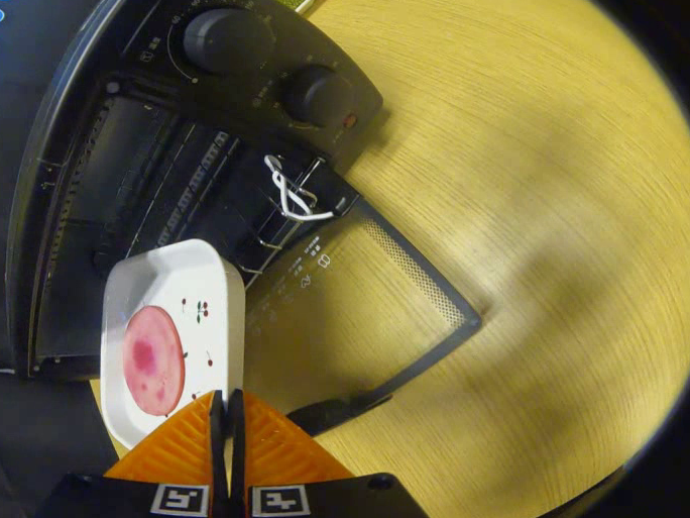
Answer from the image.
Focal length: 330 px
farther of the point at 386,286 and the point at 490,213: the point at 386,286
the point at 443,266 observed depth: 0.177 metres
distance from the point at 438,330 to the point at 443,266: 0.040 metres
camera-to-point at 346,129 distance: 0.181 metres
